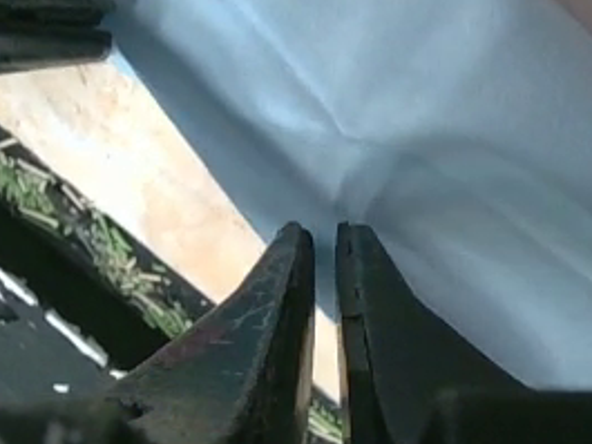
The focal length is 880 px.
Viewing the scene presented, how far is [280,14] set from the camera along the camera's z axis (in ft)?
0.457

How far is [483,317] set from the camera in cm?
15.3

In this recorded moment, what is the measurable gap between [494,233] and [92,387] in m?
0.129

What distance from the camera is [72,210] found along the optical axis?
0.230 metres

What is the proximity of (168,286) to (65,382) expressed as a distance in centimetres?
4.0

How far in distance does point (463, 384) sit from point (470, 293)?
7.1cm

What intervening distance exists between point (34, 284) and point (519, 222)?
0.454ft

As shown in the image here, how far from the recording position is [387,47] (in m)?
0.130

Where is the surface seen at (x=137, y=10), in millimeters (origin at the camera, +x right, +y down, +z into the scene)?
(-28, -38, 156)

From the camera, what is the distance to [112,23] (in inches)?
6.26

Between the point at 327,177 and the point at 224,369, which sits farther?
the point at 327,177

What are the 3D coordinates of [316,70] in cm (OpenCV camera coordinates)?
(0.3, -2.5, 14.1)

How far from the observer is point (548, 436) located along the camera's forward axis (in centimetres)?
3.4

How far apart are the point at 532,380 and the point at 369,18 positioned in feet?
0.230

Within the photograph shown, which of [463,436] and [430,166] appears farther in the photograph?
[430,166]

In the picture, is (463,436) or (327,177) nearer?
(463,436)

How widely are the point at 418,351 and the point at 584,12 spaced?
0.186ft

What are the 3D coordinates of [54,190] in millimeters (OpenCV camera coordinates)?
(-62, -8, 230)

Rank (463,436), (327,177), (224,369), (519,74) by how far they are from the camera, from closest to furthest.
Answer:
1. (463,436)
2. (224,369)
3. (519,74)
4. (327,177)

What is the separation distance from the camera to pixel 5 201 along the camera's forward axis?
239 mm

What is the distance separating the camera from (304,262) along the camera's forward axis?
0.451 feet

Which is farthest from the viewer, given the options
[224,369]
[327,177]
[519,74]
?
[327,177]

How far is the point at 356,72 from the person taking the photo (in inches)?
5.35
